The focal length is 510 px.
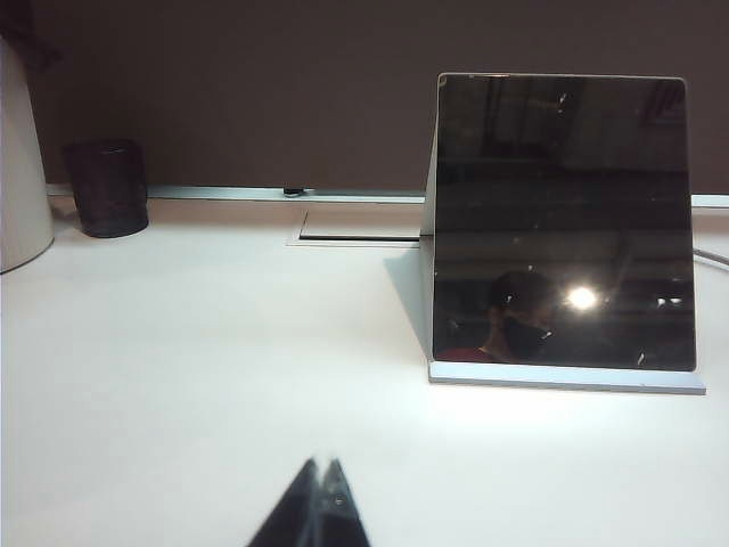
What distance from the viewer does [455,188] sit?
1.338 feet

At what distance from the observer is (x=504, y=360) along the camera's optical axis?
15.17 inches

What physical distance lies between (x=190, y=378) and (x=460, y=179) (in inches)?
10.02

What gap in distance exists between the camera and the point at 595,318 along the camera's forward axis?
0.39 m

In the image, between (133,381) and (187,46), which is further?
(187,46)

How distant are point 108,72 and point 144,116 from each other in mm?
63

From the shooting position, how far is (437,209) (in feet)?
1.33

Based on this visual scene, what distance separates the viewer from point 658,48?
2.038 ft

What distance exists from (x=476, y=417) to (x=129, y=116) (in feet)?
1.94

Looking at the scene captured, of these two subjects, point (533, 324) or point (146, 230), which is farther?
point (146, 230)

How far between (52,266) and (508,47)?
0.57m

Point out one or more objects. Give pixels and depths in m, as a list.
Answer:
- plain white counter (172, 377): 0.376 m
- dark round container (106, 188): 0.583 m

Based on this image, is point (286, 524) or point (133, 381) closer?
point (286, 524)

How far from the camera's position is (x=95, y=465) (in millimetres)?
303

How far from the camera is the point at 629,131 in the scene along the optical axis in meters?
0.41

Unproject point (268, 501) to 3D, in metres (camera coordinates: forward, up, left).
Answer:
(0.282, -0.123, 0.057)

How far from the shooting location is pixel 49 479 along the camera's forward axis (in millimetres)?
293

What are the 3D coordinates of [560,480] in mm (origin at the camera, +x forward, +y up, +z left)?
(298, -118, -108)
